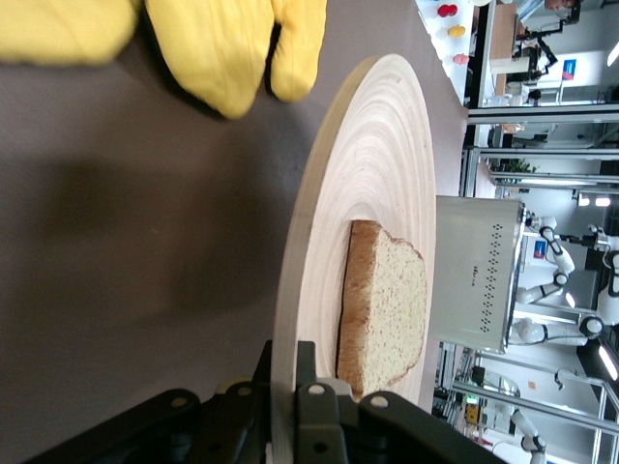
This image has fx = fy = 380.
nearer the camera? the spot at column 29, row 366 or the spot at column 102, row 391 The spot at column 29, row 366.
Let me know the depth of the bread. Give it in centimetres. 25.1 centimetres.
